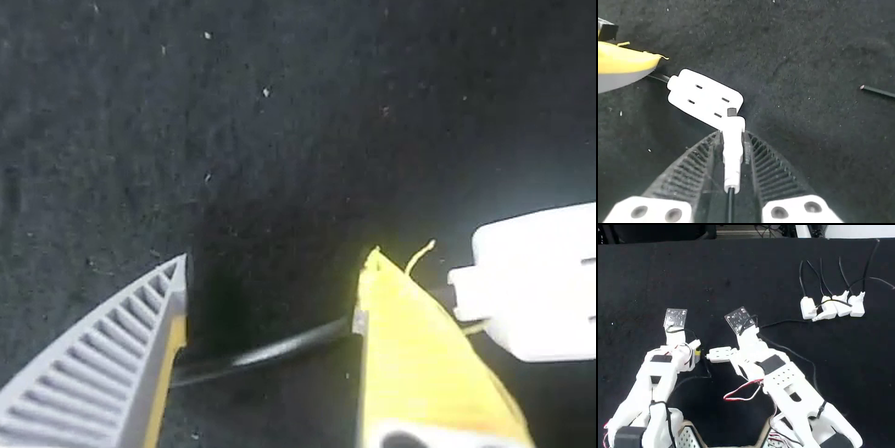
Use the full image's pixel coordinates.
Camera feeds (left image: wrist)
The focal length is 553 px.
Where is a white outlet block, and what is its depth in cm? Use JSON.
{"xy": [567, 277], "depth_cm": 11.5}
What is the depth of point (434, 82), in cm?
13.5
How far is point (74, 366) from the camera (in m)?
0.091
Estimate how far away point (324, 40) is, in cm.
13.3
